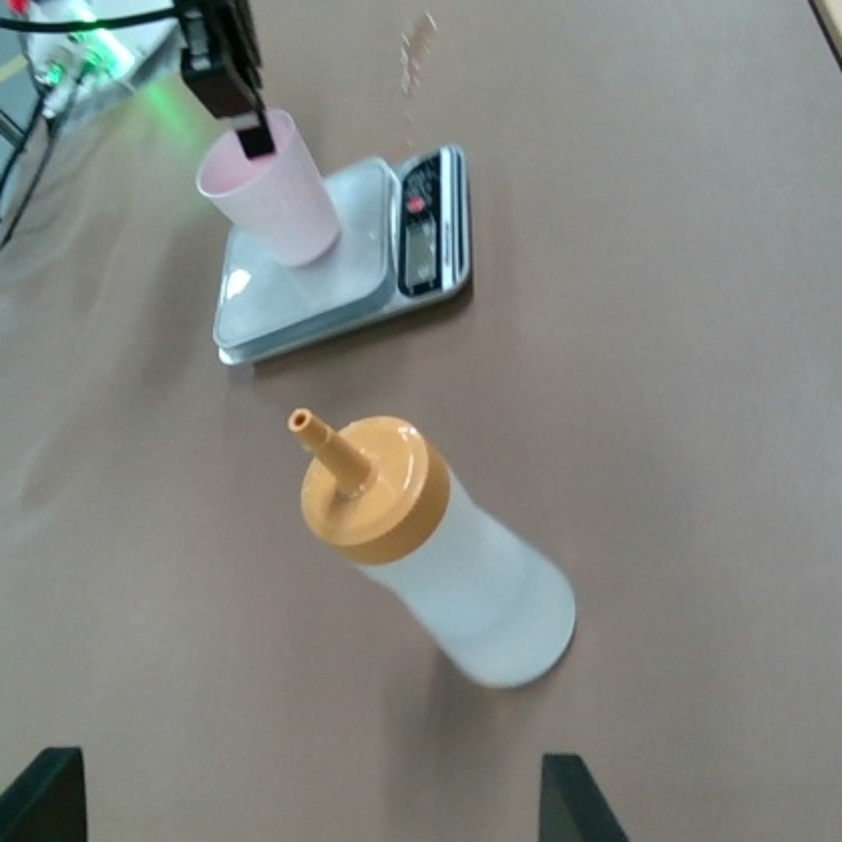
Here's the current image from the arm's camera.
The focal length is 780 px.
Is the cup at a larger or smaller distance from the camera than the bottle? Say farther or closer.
farther
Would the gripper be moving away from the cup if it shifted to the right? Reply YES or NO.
YES
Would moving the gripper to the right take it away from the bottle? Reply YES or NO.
NO
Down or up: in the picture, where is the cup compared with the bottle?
up
